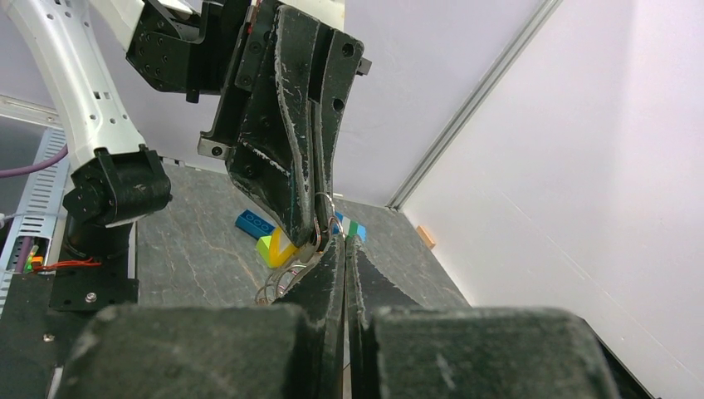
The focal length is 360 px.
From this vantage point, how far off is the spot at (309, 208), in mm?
Approximately 163 mm
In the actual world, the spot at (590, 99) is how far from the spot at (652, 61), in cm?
Approximately 11.4 cm
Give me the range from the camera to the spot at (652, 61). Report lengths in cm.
Approximately 68.1 cm
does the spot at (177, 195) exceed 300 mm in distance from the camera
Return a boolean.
True
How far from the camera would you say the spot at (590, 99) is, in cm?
Approximately 75.4 cm
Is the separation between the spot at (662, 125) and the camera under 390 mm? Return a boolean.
False
